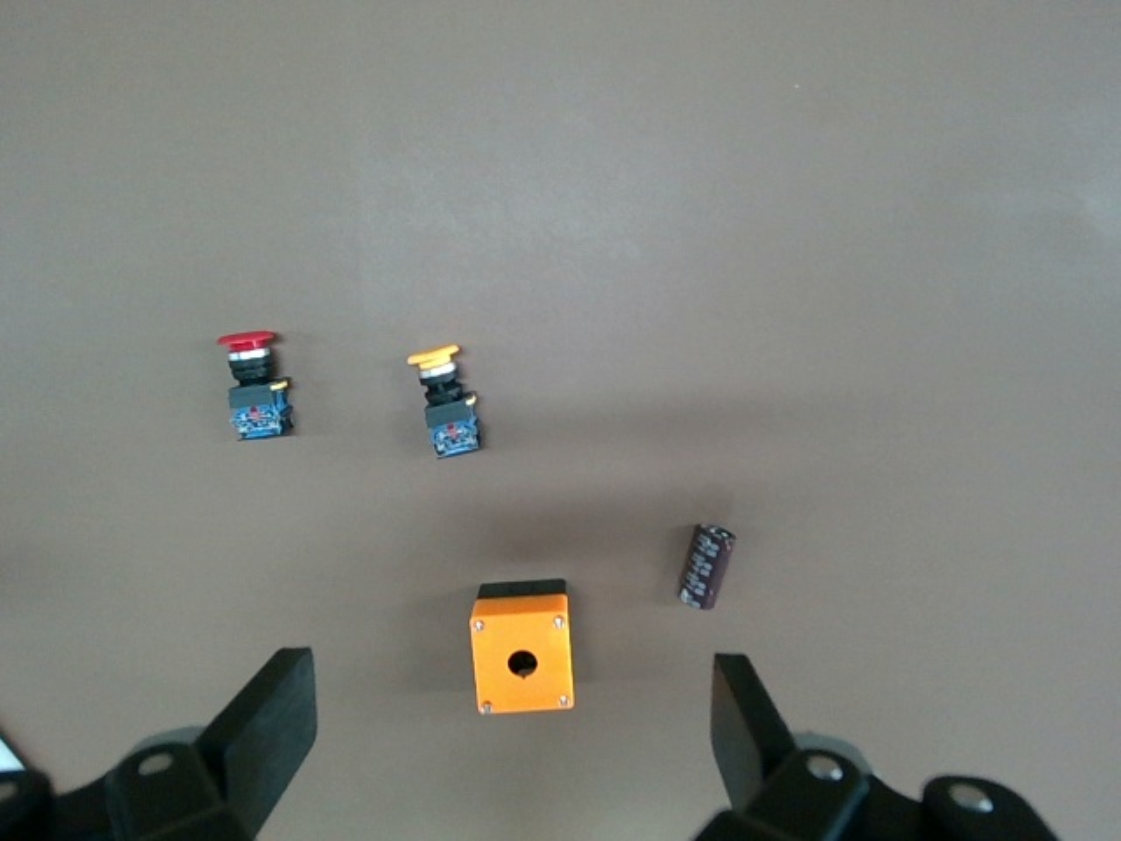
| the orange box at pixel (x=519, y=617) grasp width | 7.1 cm |
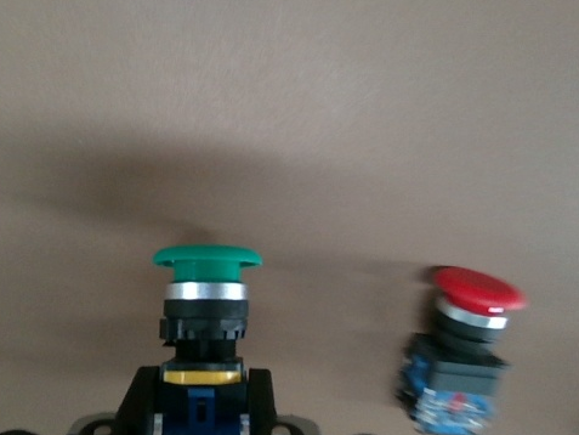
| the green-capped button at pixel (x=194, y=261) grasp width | 1.2 cm |
